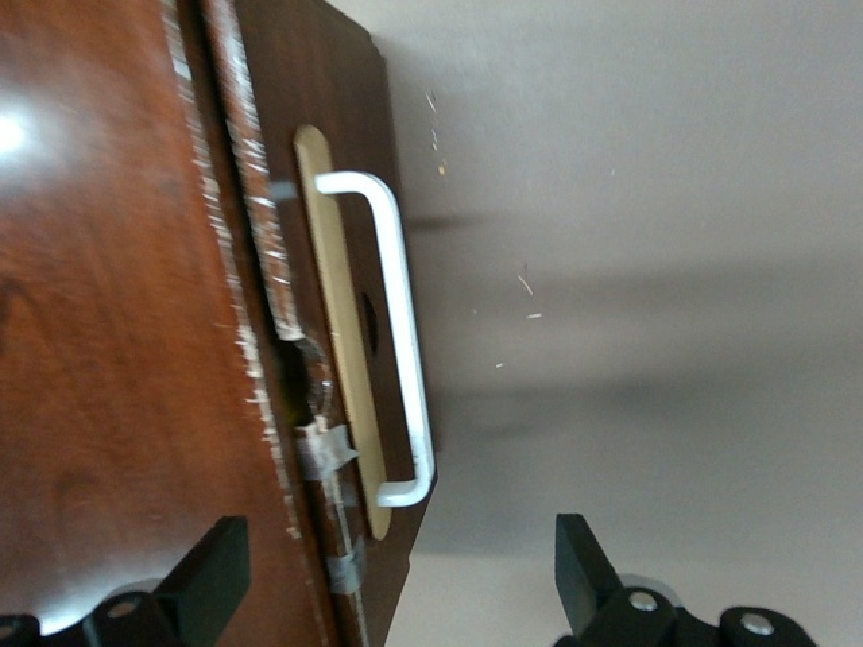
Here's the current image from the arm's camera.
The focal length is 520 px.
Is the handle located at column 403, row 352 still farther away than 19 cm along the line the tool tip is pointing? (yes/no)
no
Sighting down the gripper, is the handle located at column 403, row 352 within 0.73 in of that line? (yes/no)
no
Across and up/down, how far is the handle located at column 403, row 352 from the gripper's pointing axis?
0.4 cm left, 4.5 cm up
